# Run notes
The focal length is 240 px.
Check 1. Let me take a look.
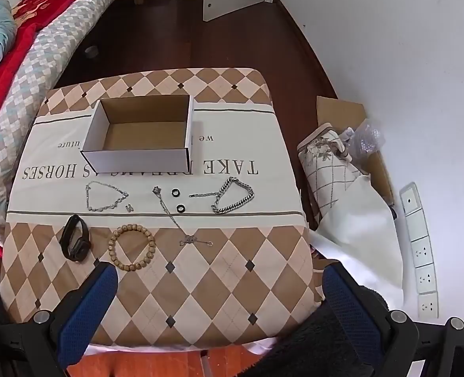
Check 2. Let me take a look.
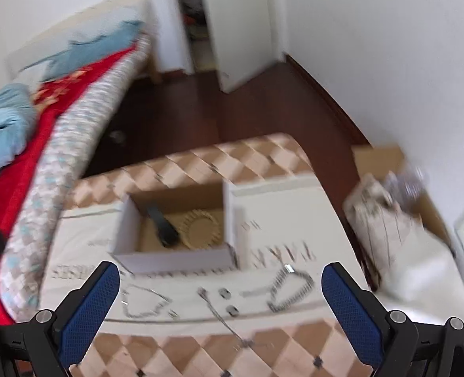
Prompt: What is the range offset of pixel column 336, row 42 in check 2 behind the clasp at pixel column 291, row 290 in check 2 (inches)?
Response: About 31.0 inches.

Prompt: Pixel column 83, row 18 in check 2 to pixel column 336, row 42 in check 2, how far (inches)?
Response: About 77.8 inches.

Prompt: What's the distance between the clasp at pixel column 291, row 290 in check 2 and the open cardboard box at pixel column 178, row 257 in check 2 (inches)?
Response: About 6.6 inches.

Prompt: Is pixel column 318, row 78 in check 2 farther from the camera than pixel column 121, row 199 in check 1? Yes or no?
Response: Yes.

